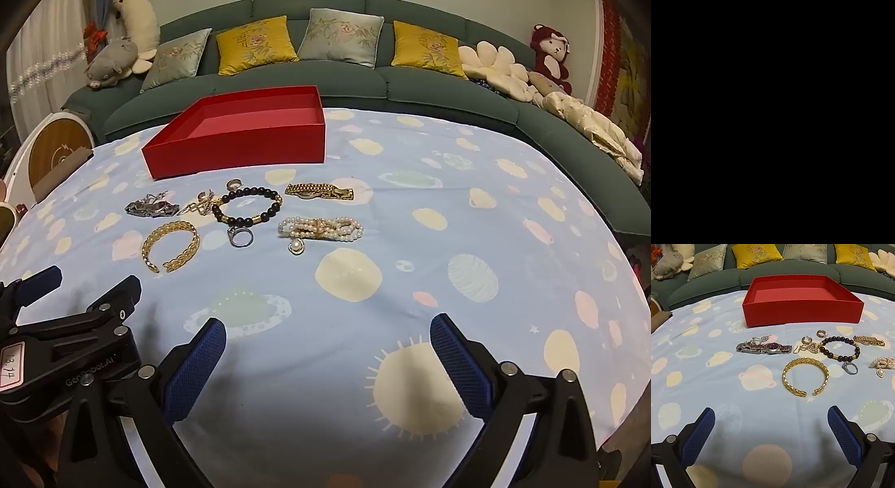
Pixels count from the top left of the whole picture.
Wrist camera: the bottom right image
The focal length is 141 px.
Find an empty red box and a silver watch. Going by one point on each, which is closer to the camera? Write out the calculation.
Empty red box: at (802, 311), depth: about 23.7 cm
Silver watch: at (764, 347), depth: about 21.4 cm
Depths: 21.4 < 23.7
Closer: silver watch
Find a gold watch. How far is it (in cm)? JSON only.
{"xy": [868, 340], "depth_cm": 20.3}
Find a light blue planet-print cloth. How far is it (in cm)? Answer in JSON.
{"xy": [703, 376], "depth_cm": 19.3}
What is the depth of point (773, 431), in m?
0.134
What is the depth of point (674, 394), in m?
0.174
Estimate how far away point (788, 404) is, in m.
0.153
